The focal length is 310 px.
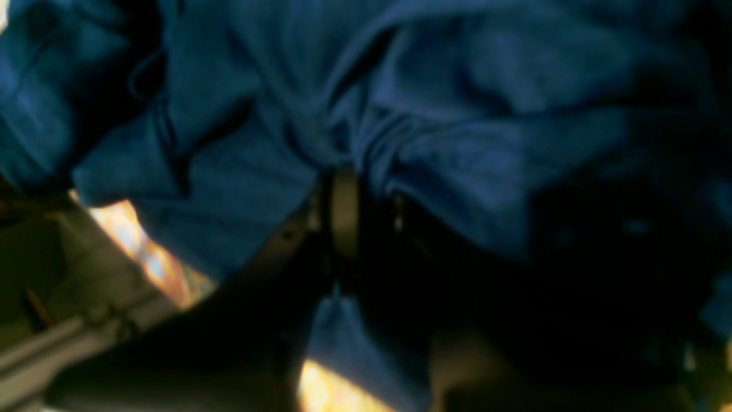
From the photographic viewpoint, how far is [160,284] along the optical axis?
24.2 cm

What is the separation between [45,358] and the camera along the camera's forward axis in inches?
8.89

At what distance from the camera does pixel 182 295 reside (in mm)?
230

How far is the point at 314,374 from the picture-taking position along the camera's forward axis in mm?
176

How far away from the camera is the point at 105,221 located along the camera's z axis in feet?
0.858

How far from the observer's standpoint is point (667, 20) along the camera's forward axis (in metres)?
0.068

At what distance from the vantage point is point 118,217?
9.76 inches

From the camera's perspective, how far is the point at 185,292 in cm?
22.7

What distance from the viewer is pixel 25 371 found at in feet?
0.705

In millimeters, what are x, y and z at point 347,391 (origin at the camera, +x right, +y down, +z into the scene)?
(-10, 98, 166)
